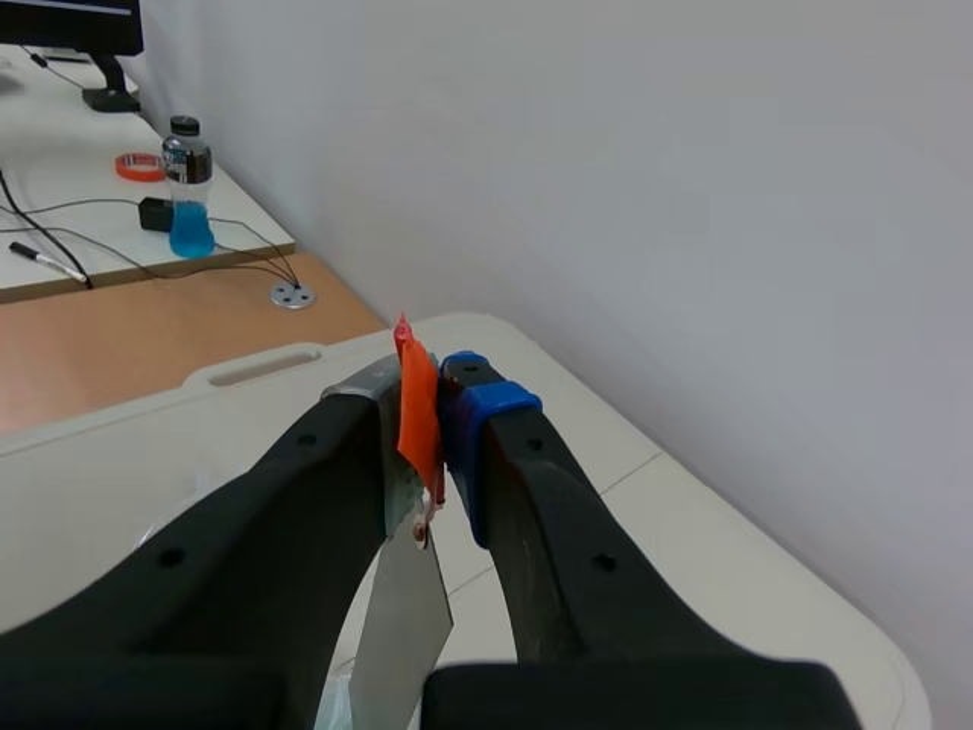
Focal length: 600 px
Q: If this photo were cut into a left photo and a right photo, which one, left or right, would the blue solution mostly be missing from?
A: right
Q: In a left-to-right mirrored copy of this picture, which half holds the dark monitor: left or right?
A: right
